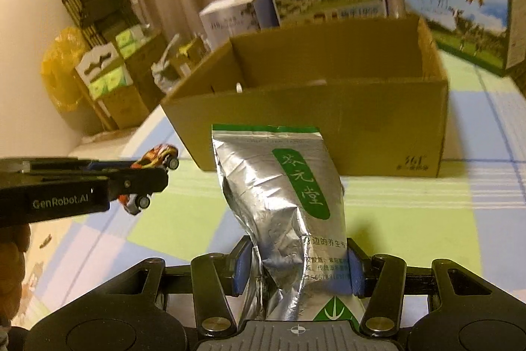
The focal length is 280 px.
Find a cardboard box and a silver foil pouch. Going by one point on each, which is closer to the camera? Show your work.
Cardboard box: at (228, 17), depth ≈ 48.6 cm
Silver foil pouch: at (278, 175), depth ≈ 13.5 cm
Comparison: 13.5 < 48.6
Closer: silver foil pouch
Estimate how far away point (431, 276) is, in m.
0.081
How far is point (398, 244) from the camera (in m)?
0.258
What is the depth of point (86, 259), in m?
0.332
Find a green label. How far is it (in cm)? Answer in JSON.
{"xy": [301, 176], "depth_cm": 13.8}
